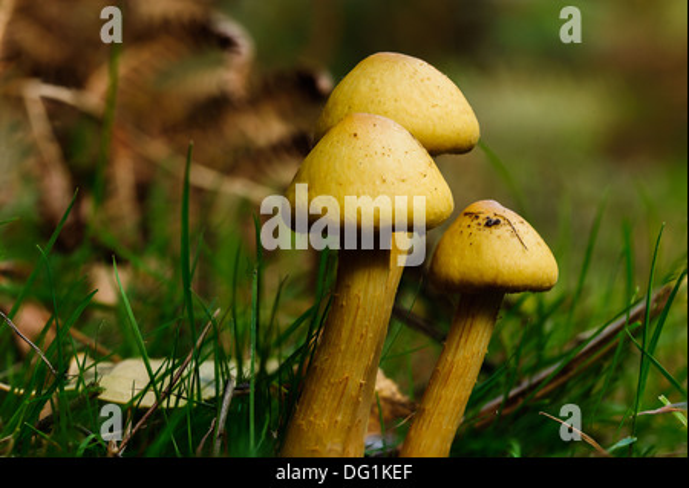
What's the distance from my viewpoint to the mushroom stem @ <346, 358> (millimetres)? Number only. -> 252
the mushroom cluster, width
I need it in millimetres. Number only. -> 66
Would the mushroom stem @ <346, 358> go between two walls 30 millimeters apart? -> Yes
